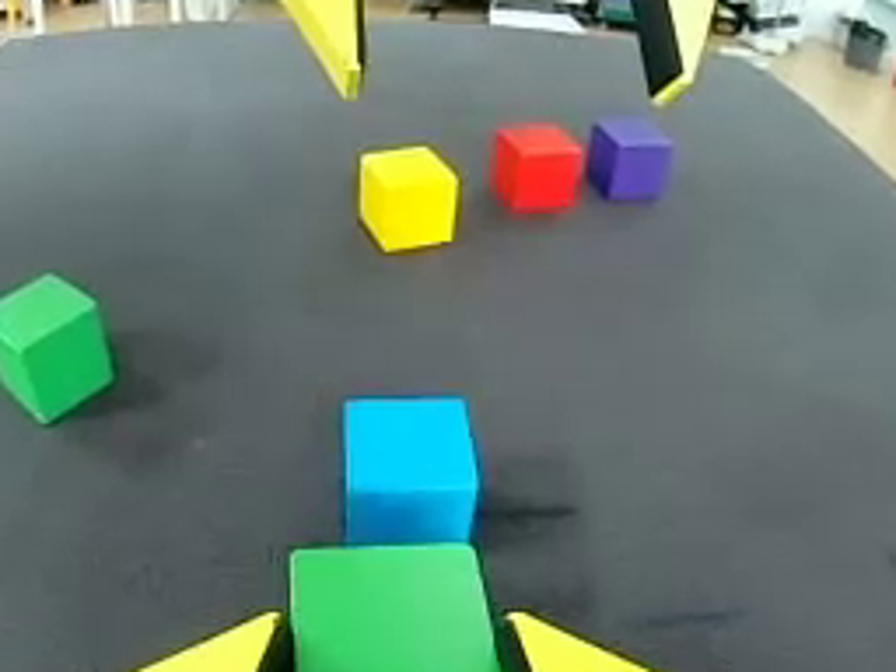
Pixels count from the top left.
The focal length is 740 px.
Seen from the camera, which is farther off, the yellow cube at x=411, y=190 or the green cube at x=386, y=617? The yellow cube.
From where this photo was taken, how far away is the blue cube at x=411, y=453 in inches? About 6.8 inches.
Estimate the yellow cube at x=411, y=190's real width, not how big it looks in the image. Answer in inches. About 1.5 inches.
